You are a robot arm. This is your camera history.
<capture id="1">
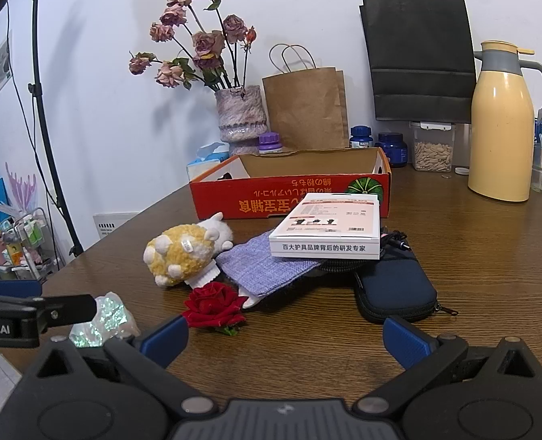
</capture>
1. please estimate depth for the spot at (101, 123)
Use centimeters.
Approx. 104.9 centimeters
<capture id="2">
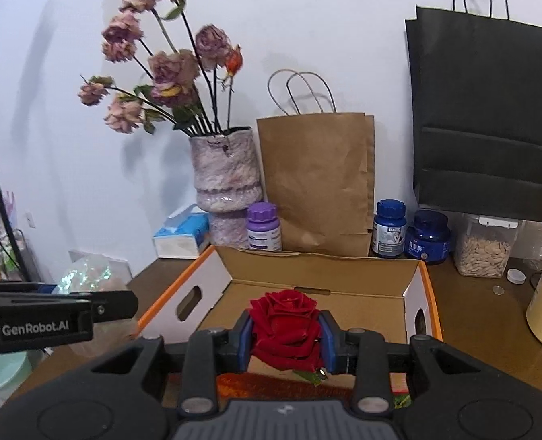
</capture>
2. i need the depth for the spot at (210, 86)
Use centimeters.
Approx. 43.9 centimeters
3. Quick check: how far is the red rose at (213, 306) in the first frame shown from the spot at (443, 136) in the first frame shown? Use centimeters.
Approx. 63.6 centimeters
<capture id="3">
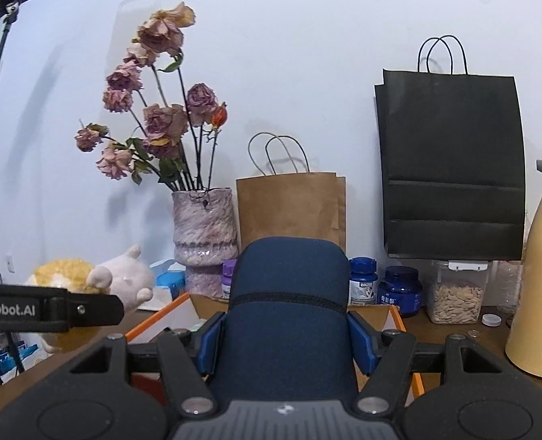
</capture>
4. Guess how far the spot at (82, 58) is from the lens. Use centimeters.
Approx. 77.8 centimeters
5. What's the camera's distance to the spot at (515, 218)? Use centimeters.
Approx. 37.2 centimeters
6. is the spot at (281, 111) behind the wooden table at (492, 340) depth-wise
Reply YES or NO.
YES
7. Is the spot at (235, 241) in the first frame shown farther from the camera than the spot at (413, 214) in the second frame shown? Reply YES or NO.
NO
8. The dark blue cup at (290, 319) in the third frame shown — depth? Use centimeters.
Approx. 11.6 centimeters
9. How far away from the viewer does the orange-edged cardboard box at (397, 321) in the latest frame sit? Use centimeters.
Approx. 33.7 centimeters
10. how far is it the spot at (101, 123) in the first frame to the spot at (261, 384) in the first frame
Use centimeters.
Approx. 121.9 centimeters
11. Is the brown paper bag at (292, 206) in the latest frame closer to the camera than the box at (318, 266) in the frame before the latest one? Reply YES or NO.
NO
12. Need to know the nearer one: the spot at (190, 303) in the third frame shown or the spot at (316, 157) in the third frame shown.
The spot at (190, 303) in the third frame shown
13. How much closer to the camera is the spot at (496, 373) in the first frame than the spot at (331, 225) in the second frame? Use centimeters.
47.3 centimeters
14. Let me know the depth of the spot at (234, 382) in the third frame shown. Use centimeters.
Approx. 9.4 centimeters
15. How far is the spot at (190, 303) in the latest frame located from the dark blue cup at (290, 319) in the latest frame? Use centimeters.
Approx. 38.1 centimeters
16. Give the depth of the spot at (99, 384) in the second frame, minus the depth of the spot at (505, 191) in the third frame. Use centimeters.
-32.3 centimeters
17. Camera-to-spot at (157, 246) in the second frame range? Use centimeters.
Approx. 59.2 centimeters
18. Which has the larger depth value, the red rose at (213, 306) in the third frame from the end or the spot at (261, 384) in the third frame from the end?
The red rose at (213, 306) in the third frame from the end
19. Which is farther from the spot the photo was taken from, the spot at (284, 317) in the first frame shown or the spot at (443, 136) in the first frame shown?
The spot at (443, 136) in the first frame shown
